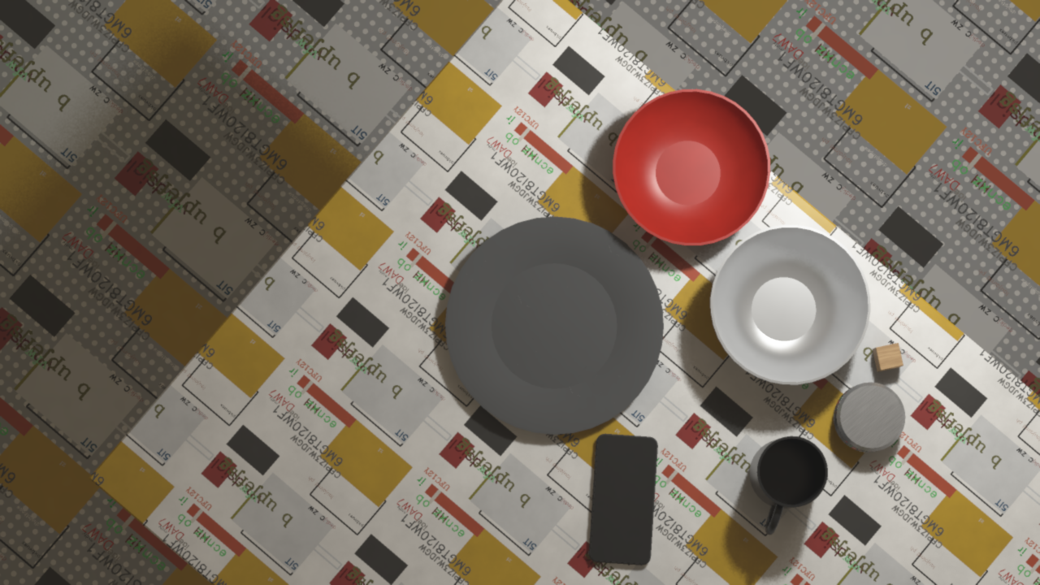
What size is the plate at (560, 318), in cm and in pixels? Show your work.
Real size ≈ 26.8 cm
Edge pixels: (477, 402), (631, 248)
Apparent size = sqrt((631 - 477)^2 + (402 - 248)^2) = 218 px
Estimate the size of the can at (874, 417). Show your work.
Real size ≈ 8.7 cm
Edge pixels: (834, 417), (904, 417)
Apparent size = 904 - 834 = 70 px
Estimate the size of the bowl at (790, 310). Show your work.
Real size ≈ 19.4 cm
Edge pixels: (790, 225), (790, 383)
Apparent size = 383 - 225 = 158 px
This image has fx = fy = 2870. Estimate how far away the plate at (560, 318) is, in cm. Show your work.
Depth = focal length * real size / apparent size = 2870 * 26.8 / 218 = 352.8 cm
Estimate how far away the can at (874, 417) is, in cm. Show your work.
Depth = focal length * real size / apparent size = 2870 * 8.7 / 70 = 356.7 cm
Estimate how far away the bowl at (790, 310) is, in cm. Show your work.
Depth = focal length * real size / apparent size = 2870 * 19.4 / 158 = 352.4 cm
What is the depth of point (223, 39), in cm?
428.3
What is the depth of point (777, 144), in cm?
429.2
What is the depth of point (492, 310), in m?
3.54
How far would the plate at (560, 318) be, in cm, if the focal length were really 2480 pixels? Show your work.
Depth = focal length * real size / apparent size = 2480 * 26.8 / 218 = 304.9 cm
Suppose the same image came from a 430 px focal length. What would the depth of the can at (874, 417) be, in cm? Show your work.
Depth = focal length * real size / apparent size = 430 * 8.7 / 70 = 53.4 cm
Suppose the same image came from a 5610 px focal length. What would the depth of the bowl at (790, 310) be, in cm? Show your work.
Depth = focal length * real size / apparent size = 5610 * 19.4 / 158 = 688.8 cm
